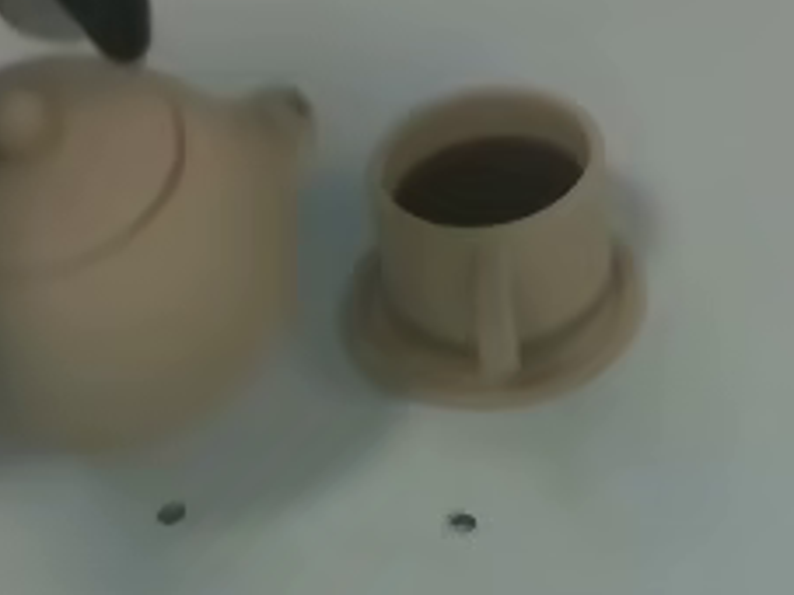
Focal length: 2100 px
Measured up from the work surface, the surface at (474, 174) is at 33 mm.
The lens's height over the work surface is 352 mm.
